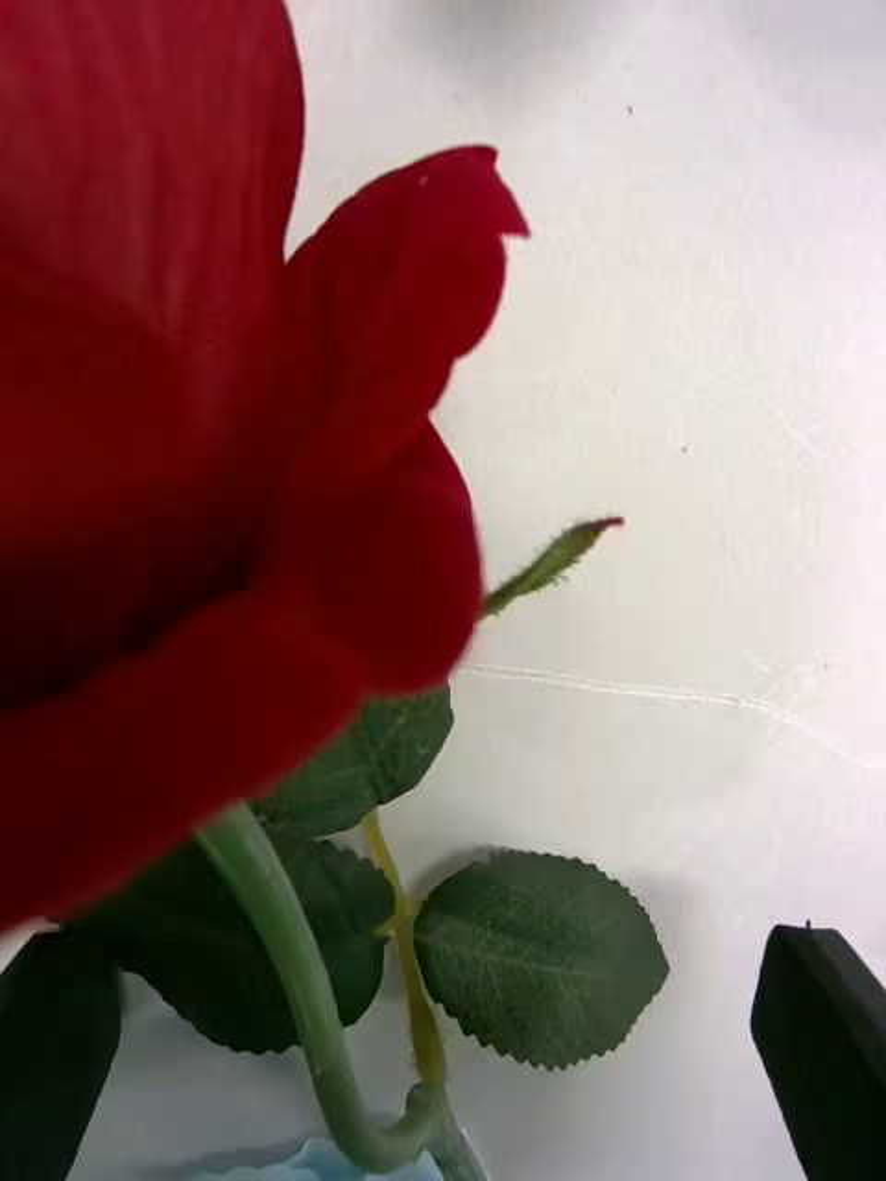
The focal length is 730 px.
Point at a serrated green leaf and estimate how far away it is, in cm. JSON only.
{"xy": [539, 956], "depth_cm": 11.7}
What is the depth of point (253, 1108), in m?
0.12
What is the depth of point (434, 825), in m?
0.12
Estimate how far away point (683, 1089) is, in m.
0.15
